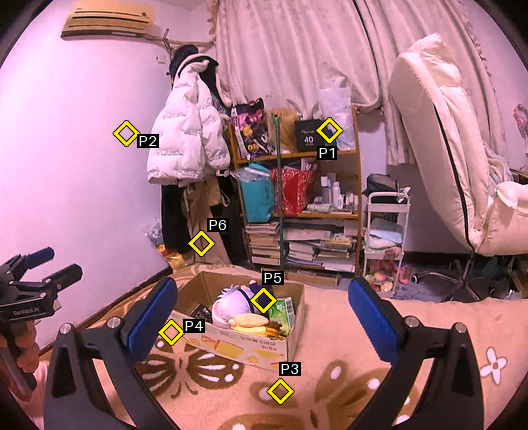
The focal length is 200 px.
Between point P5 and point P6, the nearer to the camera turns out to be point P5.
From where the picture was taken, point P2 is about 1033 millimetres away.
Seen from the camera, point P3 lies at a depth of 252 millimetres.
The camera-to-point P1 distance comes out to 910 millimetres.
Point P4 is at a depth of 395 millimetres.
